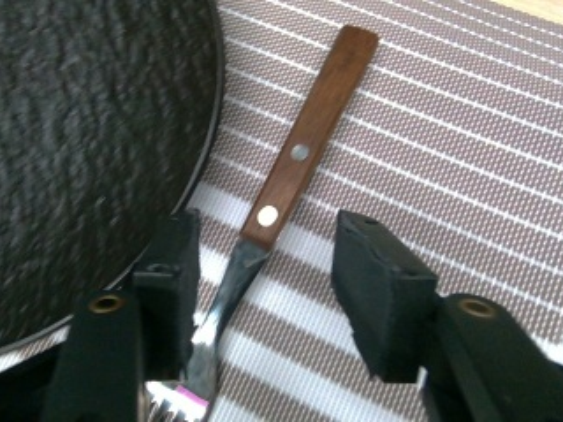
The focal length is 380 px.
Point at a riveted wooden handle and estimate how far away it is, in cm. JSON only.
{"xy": [352, 48], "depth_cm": 15.0}
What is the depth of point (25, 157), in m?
0.151
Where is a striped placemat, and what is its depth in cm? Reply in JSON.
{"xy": [465, 157], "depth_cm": 14.7}
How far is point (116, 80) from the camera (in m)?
0.152
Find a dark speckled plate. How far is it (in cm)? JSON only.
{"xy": [39, 101], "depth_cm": 15.5}
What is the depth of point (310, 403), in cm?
13.4
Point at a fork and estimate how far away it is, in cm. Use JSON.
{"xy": [182, 400], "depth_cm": 13.6}
